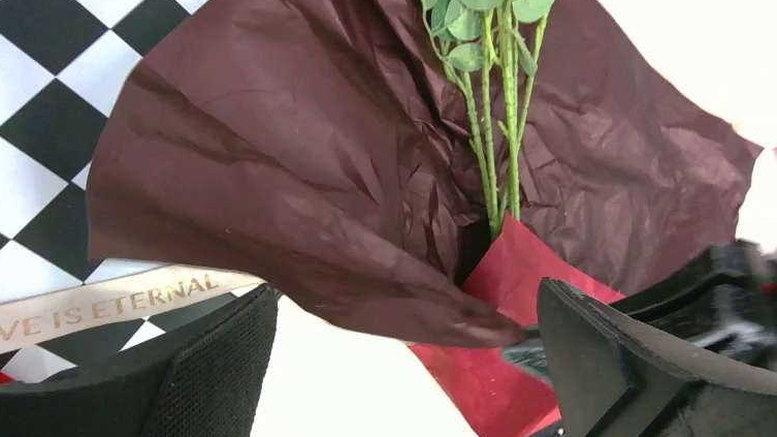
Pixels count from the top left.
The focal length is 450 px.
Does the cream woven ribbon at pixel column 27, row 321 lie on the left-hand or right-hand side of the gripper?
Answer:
left
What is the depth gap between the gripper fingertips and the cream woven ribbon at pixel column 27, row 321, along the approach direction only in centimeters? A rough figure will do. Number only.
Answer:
2
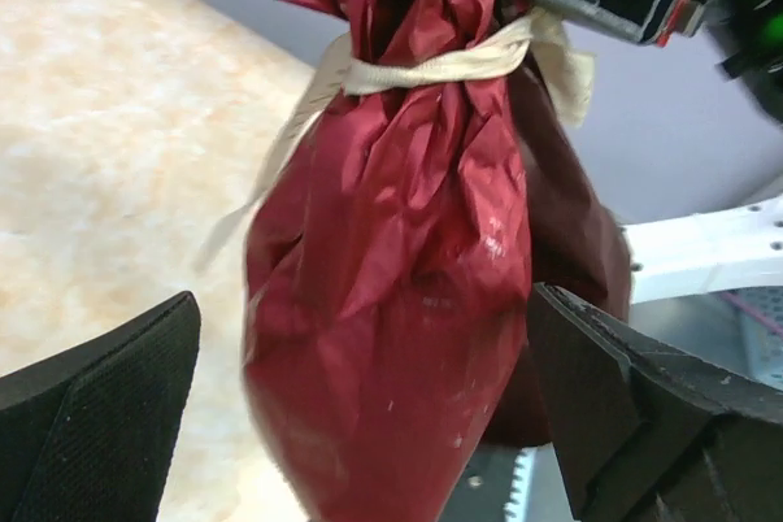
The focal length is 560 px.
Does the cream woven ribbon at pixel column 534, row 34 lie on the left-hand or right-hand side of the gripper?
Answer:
right
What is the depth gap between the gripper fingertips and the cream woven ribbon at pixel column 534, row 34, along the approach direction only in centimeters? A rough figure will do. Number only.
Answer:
6
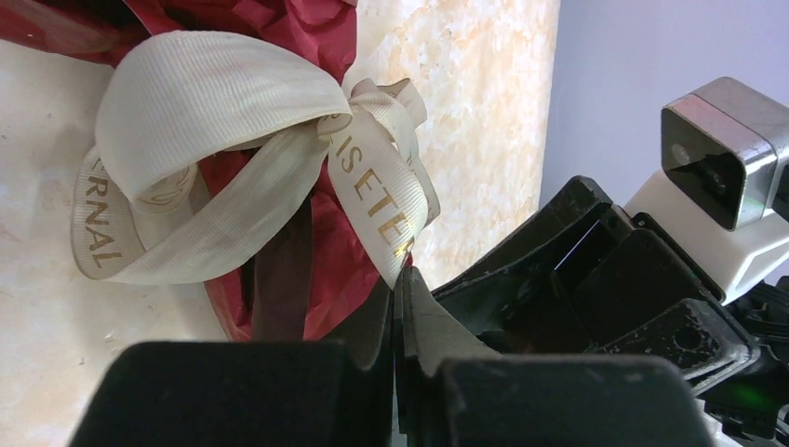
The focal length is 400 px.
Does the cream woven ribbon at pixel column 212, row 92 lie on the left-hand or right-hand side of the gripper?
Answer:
left
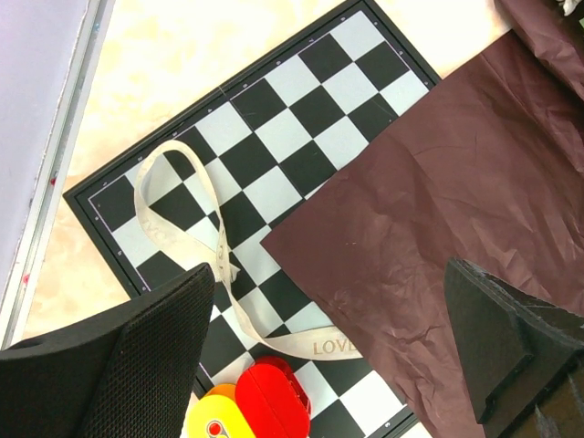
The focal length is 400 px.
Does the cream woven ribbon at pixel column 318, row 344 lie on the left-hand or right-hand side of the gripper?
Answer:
left
